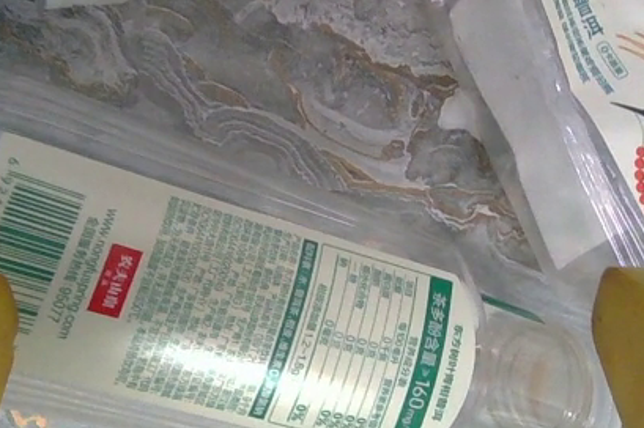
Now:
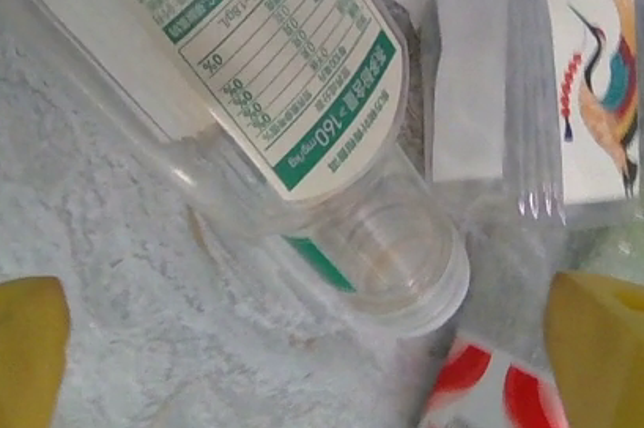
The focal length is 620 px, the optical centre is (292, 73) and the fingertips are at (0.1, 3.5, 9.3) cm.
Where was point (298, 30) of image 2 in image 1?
[357, 341]
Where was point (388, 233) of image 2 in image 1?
[521, 386]
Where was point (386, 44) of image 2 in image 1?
[441, 285]
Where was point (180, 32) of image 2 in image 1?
[262, 409]
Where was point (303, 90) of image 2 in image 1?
[382, 381]
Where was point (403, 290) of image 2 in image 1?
[567, 422]
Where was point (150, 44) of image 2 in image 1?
out of view
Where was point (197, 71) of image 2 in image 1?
[289, 425]
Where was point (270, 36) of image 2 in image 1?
[335, 363]
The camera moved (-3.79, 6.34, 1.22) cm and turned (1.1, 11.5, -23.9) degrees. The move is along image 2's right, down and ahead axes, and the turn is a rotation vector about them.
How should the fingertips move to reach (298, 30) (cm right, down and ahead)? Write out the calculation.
Match in image 1: (357, 341)
Lens distortion: small
Without the rotation = (357, 341) rotated by (-1.1, -11.5, 23.9) degrees = (116, 337)
Parallax in y = 337 - 30 = 307 px
Pixels from centre = 337 - 73 = 264 px
Depth = (focal length × move down - pixels from centre × move ahead) / parallax = (620 × 6.34 - 264 × 1.22) / 307 = (3930.8 - 322.08) / 307 = 3608.72 / 307 = 11.8 cm
Right of the camera = (x - centre x) × depth / focal length = (298 - 292) × 11.8 / 620 = 0.1 cm
Down from the camera = (y - centre y) × depth / focal length = (30 - 73) × 11.8 / 620 = -0.8 cm
Offset = (right, down, depth) - fingertips = (0.1, -0.8, 11.8) - (0.1, 3.5, 9.3) = (0.0, -4.3, 2.5) cm
Between the fingers? no
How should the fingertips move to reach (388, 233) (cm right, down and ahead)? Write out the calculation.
Match in image 1: (521, 386)
Lens distortion: small
Without the rotation = (521, 386) rotated by (-1.1, -11.5, 23.9) degrees = (250, 431)
Parallax in y = 431 - 233 = 198 px
Pixels from centre = 431 - 73 = 358 px
Depth = (focal length × move down - pixels from centre × move ahead) / parallax = (620 × 6.34 - 358 × 1.22) / 198 = (3930.8 - 436.76) / 198 = 3494.04 / 198 = 17.6 cm
Right of the camera = (x - centre x) × depth / focal length = (388 - 292) × 17.6 / 620 = 2.7 cm
Down from the camera = (y - centre y) × depth / focal length = (233 - 73) × 17.6 / 620 = 4.5 cm
Offset = (right, down, depth) - fingertips = (2.7, 4.5, 17.6) - (0.1, 3.5, 9.3) = (2.6, 1.0, 8.3) cm
Between the fingers? no
